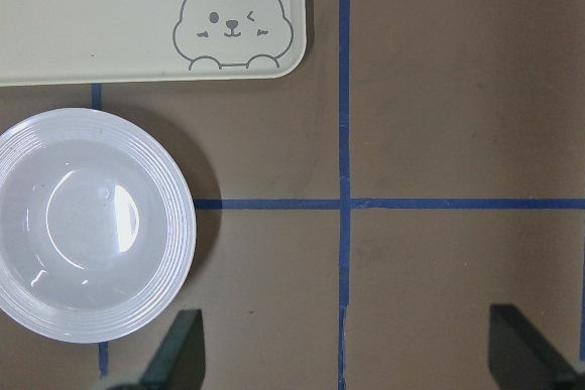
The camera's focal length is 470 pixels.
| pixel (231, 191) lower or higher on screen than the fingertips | higher |
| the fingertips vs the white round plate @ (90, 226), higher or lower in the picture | lower |
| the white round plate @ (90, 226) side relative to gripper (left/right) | left |
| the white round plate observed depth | 0.461 meters |
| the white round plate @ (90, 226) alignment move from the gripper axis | left by 0.230 meters / down by 0.047 meters |
